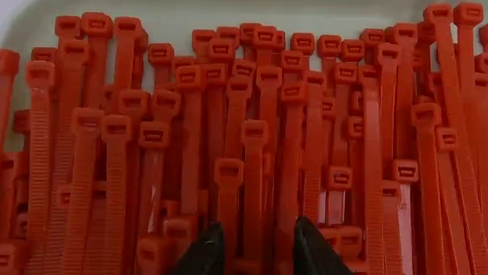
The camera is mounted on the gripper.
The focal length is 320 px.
How far must the fingertips go to be at the pale green tray @ (236,2)? No need to be exact. The straight-line distance between the gripper tips and the pale green tray @ (236,2) is 4in.
